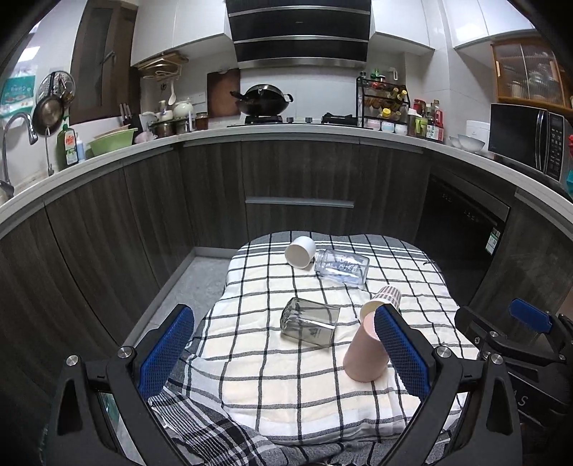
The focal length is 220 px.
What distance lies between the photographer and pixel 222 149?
41.74 inches

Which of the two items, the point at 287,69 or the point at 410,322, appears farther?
the point at 287,69

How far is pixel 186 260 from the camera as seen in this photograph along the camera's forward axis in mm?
1315

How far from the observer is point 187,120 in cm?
133.7

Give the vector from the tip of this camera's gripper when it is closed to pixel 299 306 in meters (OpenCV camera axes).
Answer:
(0.027, 0.078, 0.247)

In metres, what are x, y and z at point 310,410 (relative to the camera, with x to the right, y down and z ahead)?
(0.038, 0.244, 0.250)

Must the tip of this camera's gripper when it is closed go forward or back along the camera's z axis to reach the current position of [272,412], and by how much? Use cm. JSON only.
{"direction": "forward", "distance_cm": 11.7}

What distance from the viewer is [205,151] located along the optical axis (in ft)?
3.52

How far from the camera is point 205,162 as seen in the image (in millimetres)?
1103

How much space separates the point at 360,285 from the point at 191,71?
190.2 centimetres

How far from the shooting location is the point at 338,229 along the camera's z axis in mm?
1218

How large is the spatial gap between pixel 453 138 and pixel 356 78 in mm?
845

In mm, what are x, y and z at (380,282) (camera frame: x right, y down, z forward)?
(239, 97, 504)

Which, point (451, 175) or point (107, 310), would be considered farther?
point (451, 175)

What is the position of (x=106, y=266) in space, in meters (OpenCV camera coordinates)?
(-0.689, 0.089, 0.645)

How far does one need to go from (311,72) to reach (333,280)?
1.51m

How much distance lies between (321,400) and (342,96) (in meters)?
1.70

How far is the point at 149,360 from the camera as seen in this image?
0.204 ft

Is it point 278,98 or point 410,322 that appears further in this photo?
point 278,98

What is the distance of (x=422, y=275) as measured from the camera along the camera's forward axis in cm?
51.3

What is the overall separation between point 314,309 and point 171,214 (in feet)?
3.40

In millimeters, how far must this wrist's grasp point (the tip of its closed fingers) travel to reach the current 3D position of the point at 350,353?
234

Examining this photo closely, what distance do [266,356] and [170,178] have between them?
3.507 feet

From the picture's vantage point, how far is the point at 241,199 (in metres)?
1.20

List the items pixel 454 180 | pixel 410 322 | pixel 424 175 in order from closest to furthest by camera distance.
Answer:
pixel 410 322, pixel 454 180, pixel 424 175

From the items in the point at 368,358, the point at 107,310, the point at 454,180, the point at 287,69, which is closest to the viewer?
the point at 368,358

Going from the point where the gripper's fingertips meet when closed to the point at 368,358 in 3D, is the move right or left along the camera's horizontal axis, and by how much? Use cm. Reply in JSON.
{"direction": "right", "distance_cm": 11.8}
